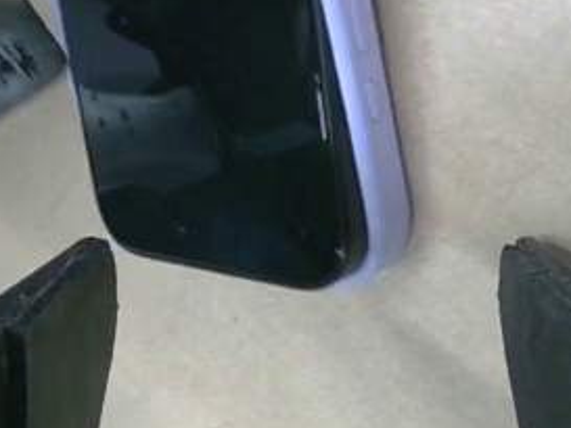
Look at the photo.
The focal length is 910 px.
What's the depth to the point at (x=410, y=403)? (Unit: centimetres) Round it. 18 cm
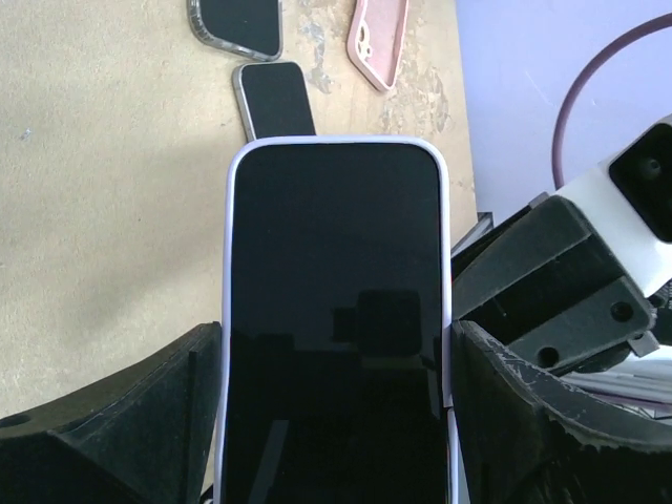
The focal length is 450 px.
What's the depth to the point at (x=349, y=402)? (Unit: centimetres) Round it. 14 cm
